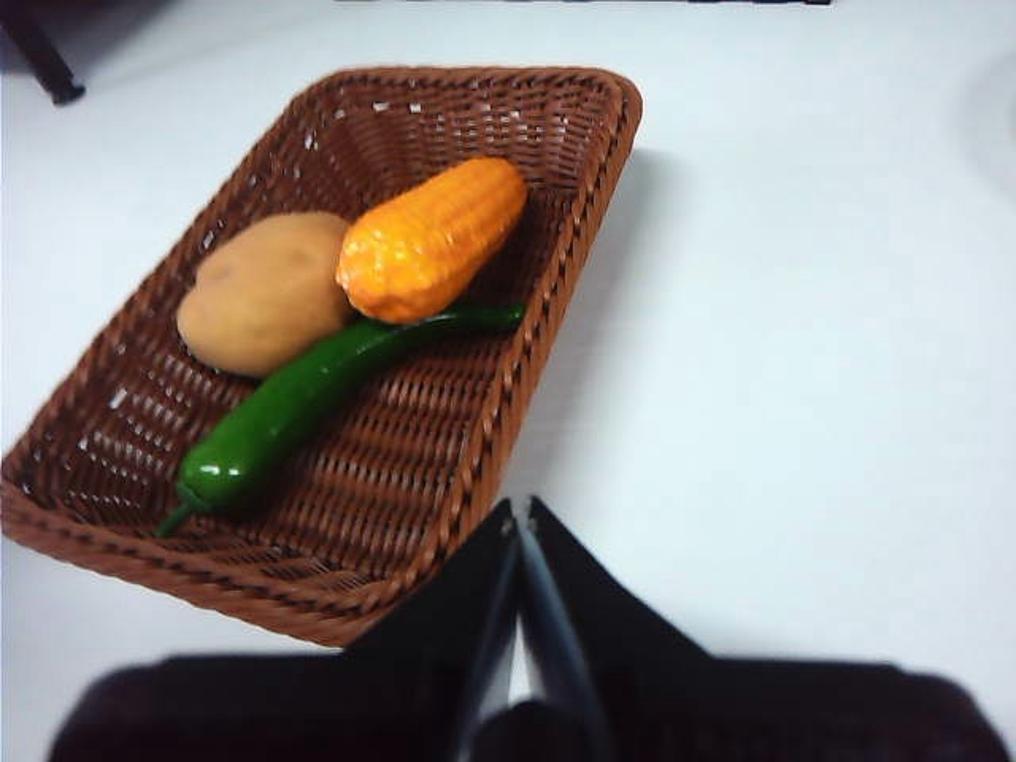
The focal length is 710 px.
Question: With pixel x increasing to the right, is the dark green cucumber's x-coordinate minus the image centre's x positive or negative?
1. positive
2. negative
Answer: 2.

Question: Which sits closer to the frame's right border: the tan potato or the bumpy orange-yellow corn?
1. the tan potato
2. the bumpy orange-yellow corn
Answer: 2.

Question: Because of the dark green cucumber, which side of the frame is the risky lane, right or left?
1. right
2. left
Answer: 2.

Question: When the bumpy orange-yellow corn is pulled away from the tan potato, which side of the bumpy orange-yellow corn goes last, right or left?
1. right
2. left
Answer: 2.

